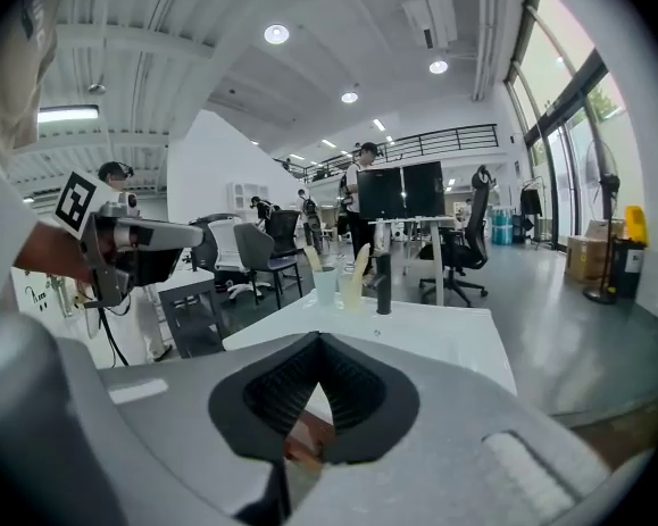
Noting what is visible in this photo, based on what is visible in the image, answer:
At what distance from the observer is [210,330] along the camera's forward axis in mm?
1373

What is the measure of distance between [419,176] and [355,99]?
5015 millimetres

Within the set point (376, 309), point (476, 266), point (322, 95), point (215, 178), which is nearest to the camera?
point (376, 309)

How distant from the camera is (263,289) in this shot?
2.029 metres

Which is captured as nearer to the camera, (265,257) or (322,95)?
(265,257)

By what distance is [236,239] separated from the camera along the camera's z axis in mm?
1355

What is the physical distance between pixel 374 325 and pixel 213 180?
142.67 inches

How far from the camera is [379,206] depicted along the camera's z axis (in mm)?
1438

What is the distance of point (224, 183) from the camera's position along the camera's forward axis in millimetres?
2898

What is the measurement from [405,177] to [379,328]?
54.80 inches

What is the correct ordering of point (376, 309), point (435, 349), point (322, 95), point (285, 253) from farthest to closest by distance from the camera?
point (322, 95) > point (285, 253) > point (376, 309) > point (435, 349)

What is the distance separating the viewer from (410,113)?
4339mm

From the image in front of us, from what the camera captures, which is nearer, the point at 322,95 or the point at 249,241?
the point at 249,241

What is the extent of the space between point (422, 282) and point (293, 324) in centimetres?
163.0

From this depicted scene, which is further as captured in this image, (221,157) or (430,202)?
(221,157)

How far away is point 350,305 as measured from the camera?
53.3cm

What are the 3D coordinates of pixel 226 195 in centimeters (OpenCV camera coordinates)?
(-206.2, -133.4, 298.4)

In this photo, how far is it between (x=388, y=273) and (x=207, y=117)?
424.8 cm

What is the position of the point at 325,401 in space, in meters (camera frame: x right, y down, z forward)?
(-0.003, 0.216, 0.231)

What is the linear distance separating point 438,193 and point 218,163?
3.701 m

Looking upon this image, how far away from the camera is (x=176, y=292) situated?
0.862m

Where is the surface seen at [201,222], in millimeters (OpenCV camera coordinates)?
(-1678, -519, 1902)

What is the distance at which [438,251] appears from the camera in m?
1.038
